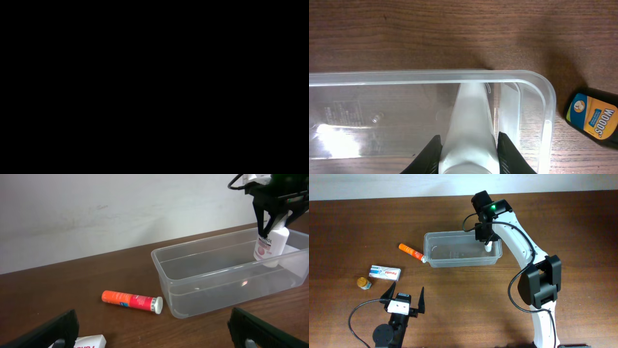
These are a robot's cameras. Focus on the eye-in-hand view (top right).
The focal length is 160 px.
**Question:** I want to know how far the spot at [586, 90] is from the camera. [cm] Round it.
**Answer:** Close to 18 cm.

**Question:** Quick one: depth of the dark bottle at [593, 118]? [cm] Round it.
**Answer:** Roughly 16 cm from the viewpoint.

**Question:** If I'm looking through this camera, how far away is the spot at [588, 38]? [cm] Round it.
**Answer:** I'd say 18 cm.

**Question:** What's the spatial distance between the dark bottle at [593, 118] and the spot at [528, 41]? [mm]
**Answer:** ~105 mm

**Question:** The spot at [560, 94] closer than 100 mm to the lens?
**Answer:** No.

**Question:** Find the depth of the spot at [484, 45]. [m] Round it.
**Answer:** 0.18 m or so.

